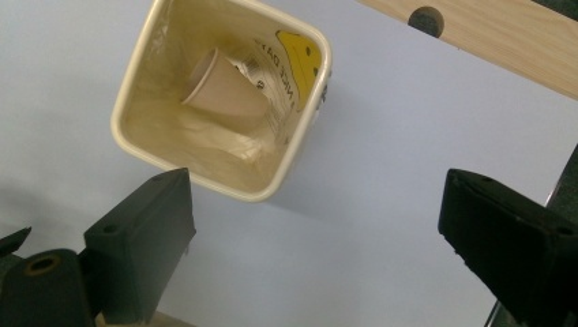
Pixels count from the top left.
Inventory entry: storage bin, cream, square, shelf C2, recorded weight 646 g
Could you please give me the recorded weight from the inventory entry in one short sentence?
The recorded weight is 646 g.
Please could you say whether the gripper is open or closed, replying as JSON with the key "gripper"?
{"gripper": "open"}
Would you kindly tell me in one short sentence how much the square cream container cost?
I can't tell its price from the photo.
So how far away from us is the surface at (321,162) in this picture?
40.4 cm
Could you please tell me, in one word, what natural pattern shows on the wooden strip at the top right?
Grain
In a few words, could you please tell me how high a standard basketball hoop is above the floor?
10 feet (about 3.05 metres)
